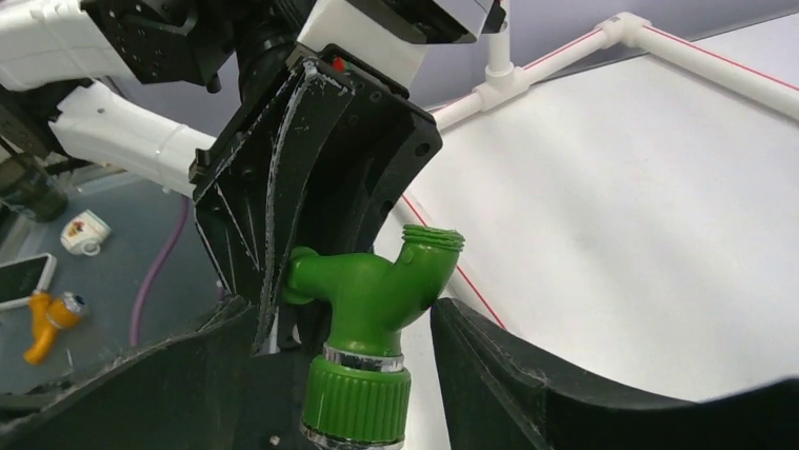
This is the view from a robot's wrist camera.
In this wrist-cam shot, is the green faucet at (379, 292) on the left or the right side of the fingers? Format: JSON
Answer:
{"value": "right"}
